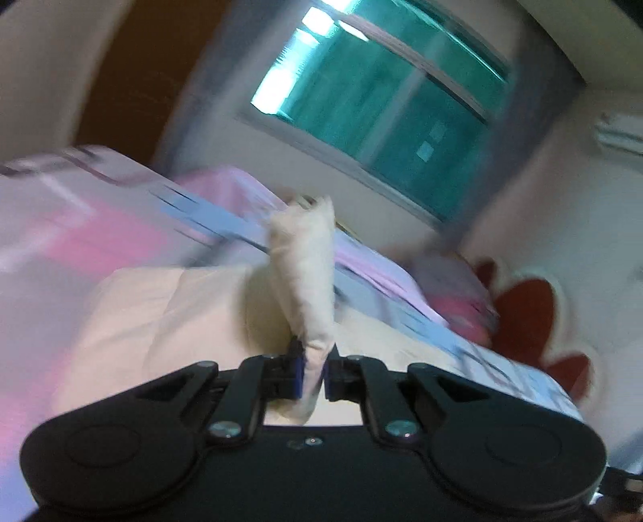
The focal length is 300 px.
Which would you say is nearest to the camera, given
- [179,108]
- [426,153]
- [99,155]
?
[99,155]

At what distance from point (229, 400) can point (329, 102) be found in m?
1.924

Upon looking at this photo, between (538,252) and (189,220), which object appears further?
(538,252)

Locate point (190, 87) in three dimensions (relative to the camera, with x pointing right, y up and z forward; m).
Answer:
(-0.761, 1.118, 1.457)

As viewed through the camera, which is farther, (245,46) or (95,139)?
(95,139)

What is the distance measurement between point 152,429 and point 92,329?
0.680ft

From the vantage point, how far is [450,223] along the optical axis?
1.898 meters

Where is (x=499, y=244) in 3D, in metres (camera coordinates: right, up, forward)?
(1.377, 0.199, 1.939)

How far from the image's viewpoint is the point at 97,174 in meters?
0.401

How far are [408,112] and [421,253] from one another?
3.111 ft

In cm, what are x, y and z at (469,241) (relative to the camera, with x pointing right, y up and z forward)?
(111.2, 21.2, 195.7)

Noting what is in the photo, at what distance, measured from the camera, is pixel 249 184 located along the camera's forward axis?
1.044 m

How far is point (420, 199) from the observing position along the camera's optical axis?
1938mm

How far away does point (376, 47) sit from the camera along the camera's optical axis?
149.5 centimetres

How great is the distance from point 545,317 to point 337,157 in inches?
61.39

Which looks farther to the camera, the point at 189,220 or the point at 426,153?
the point at 426,153

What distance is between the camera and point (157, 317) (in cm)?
25.3

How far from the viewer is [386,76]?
5.205 ft

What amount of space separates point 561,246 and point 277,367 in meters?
2.002

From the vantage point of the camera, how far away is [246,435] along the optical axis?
2.25 inches

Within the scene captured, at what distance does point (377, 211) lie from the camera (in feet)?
6.266

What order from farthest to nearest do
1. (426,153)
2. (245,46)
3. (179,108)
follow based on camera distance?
(426,153)
(179,108)
(245,46)

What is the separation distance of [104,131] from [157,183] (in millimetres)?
1722
